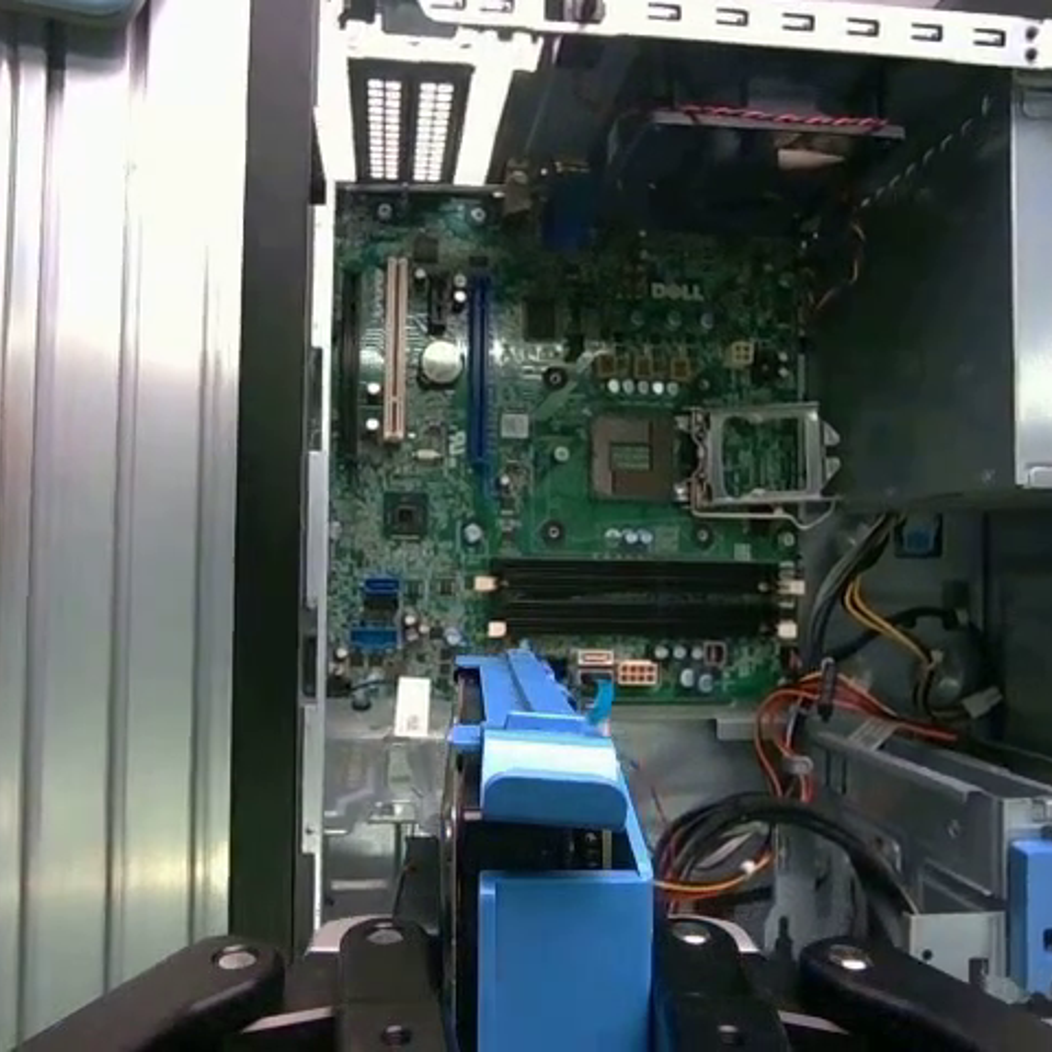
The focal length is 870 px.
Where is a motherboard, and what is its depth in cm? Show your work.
Position in the image: (581, 437)
Endpoints: (570, 682), (582, 244)
Size in the image = √((582 − 570)² + (682 − 244)²) = 438 px
True size ≈ 21.5 cm
Distance = focal length × true size / size in the image = 870 × 21.5 / 438 = 42.7 cm
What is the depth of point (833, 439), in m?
0.407
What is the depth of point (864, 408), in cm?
38.8
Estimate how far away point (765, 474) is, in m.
0.429
